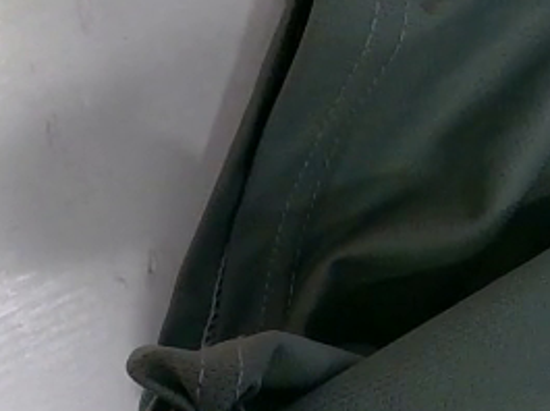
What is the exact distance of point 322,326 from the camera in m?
0.198

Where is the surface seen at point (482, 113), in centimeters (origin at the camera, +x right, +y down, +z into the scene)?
(4.8, -2.1, 19.6)

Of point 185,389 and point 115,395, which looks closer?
point 185,389

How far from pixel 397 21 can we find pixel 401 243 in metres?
0.051

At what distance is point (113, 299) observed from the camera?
0.643ft

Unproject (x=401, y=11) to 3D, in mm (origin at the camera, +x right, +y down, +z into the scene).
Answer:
(28, -42, 186)

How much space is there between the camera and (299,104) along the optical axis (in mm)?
186

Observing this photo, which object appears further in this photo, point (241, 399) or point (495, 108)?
point (495, 108)

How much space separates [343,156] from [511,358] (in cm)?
6.1

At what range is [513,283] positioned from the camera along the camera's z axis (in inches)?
7.64

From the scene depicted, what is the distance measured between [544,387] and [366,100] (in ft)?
0.263

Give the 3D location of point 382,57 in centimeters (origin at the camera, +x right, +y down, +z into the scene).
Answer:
(2.4, -3.2, 18.8)

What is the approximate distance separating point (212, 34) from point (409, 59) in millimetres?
45

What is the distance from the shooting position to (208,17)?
0.604 feet

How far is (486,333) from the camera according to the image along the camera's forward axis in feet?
0.610

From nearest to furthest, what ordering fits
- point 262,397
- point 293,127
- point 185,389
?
point 185,389
point 262,397
point 293,127

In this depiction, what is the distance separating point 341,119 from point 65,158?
0.207ft

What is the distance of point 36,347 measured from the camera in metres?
0.194

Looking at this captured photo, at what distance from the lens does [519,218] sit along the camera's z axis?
0.205 m

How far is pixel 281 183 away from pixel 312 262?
0.021m

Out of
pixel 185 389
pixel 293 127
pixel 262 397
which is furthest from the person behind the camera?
pixel 293 127

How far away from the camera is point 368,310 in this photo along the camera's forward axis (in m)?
0.200
